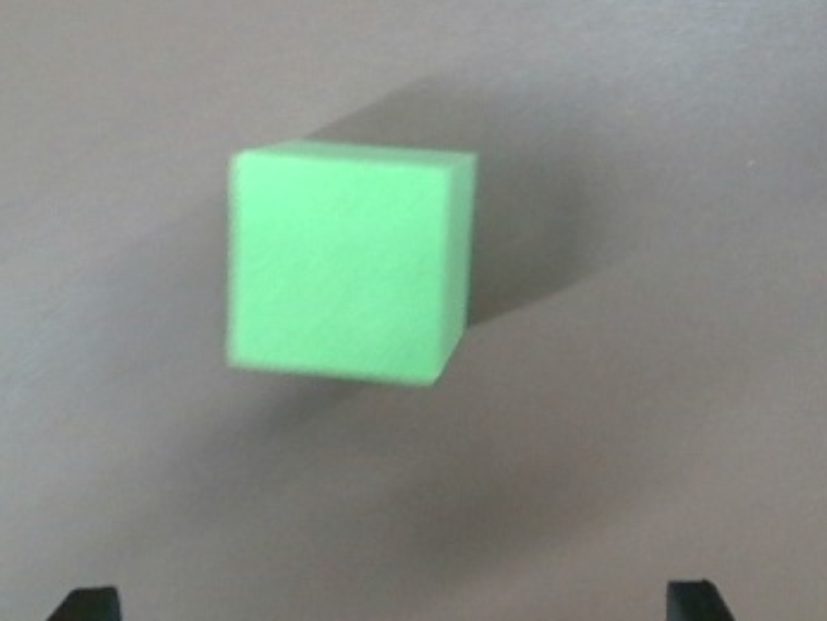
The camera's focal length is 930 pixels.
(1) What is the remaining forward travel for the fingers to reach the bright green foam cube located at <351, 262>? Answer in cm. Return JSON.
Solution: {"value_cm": 9.9}
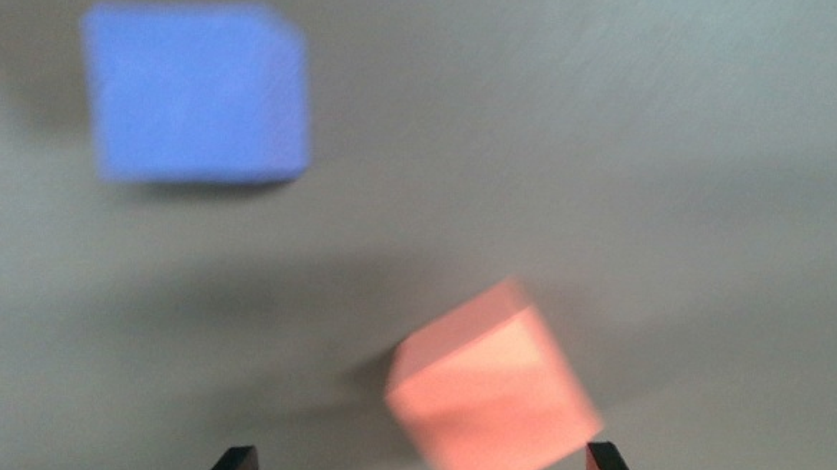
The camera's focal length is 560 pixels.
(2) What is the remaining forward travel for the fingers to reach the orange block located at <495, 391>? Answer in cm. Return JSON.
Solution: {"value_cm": 4.5}
